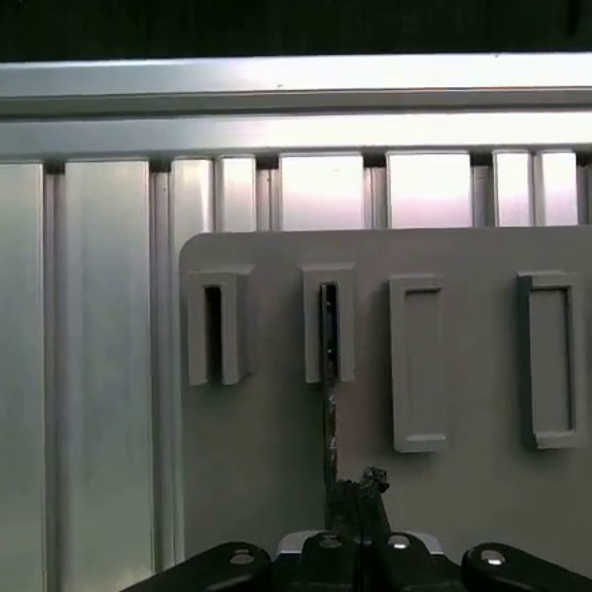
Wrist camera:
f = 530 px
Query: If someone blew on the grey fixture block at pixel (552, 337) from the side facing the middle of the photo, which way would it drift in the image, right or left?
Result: right
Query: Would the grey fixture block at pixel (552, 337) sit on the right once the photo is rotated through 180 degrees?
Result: no
